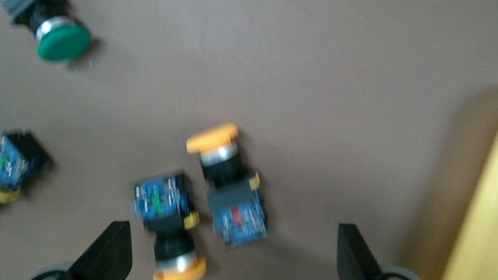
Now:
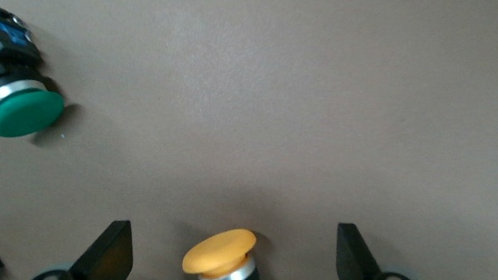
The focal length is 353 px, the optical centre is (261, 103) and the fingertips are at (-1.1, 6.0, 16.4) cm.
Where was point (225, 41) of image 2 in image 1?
out of view
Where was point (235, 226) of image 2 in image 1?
[224, 122]
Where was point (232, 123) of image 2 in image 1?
[220, 51]
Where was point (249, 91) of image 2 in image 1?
[233, 26]
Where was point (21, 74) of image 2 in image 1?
[58, 12]
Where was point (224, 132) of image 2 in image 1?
[214, 58]
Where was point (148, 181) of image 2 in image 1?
[158, 95]
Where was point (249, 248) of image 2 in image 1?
[233, 136]
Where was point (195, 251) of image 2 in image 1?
[195, 136]
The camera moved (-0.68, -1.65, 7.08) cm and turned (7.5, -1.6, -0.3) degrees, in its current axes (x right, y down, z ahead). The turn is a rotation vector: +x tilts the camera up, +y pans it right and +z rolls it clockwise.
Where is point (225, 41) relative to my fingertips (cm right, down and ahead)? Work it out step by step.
Same point in image 1: out of view, so can't triangulate
Depth ~ 20.9 cm
Right of the camera = (x - centre x) * depth / focal length = (225 - 261) * 20.9 / 353 = -2.1 cm
Down from the camera = (y - centre y) * depth / focal length = (41 - 103) * 20.9 / 353 = -3.7 cm
From the fingertips = (right, down, depth) - fingertips = (-2.1, -3.7, 20.9) - (-1.1, 6.0, 16.4) = (-1.0, -9.7, 4.5) cm
Would closing now pinch that exact spot? no
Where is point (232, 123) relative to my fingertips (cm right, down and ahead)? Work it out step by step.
Same point in image 1: (220, 51)
Lens distortion: small
Corrected for the turn = (220, 51) rotated by (-7.5, 1.6, 0.3) degrees = (231, 97)
Shift in y = 97 - 123 = -26 px
Pixels from centre = 97 - 103 = -6 px
Depth = (focal length * move down - pixels from centre * move ahead) / shift = (353 * (-1.65) - (-6) * 7.08) / (-26) = (-582.45 - (-42.48)) / (-26) = -539.97 / (-26) = 20.8 cm
Right of the camera = (x - centre x) * depth / focal length = (232 - 261) * 20.8 / 353 = -1.7 cm
Down from the camera = (y - centre y) * depth / focal length = (123 - 103) * 20.8 / 353 = 1.2 cm
From the fingertips = (right, down, depth) - fingertips = (-1.7, 1.2, 20.8) - (-1.1, 6.0, 16.4) = (-0.6, -4.8, 4.4) cm
Would closing now pinch that exact spot? no
